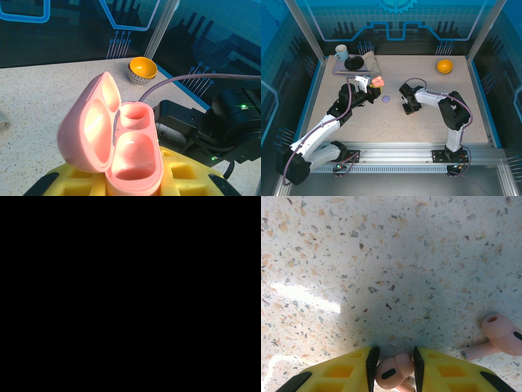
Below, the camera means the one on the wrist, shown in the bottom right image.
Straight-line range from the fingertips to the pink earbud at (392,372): 0.4 in.
